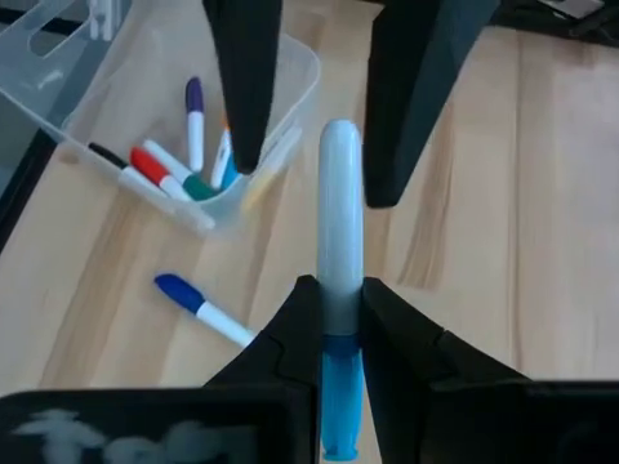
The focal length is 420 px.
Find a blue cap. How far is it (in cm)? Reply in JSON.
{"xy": [173, 285], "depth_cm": 28.9}
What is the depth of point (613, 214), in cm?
33.4
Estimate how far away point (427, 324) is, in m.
0.078
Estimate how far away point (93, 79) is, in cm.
36.1
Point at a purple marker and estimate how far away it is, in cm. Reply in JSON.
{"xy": [194, 85], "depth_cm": 35.1}
